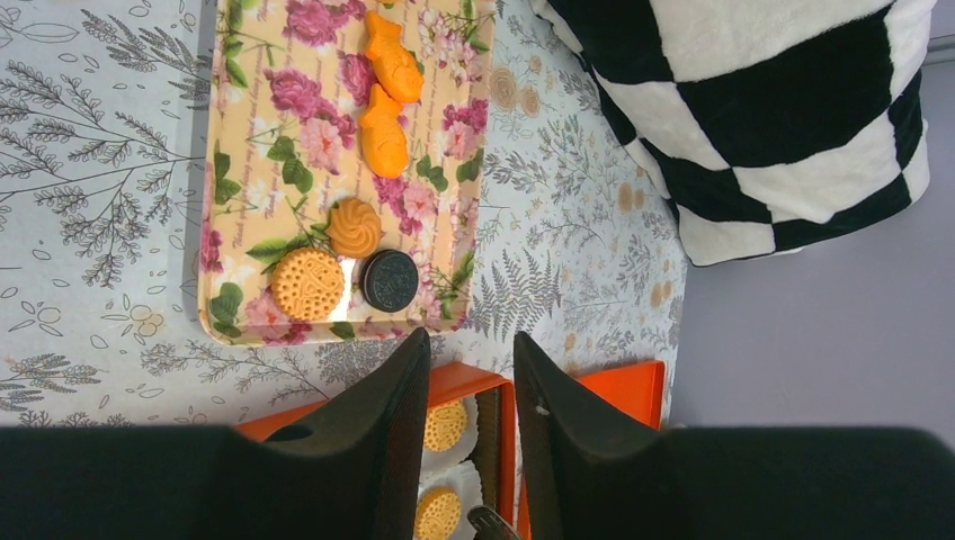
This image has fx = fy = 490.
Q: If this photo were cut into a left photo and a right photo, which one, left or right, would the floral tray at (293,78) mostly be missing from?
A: Right.
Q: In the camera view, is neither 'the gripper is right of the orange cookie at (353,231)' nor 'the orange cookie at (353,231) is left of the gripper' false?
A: Yes.
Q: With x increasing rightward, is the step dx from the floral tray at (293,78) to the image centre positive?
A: Yes.
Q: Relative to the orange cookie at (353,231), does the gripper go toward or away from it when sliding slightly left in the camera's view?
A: Toward.
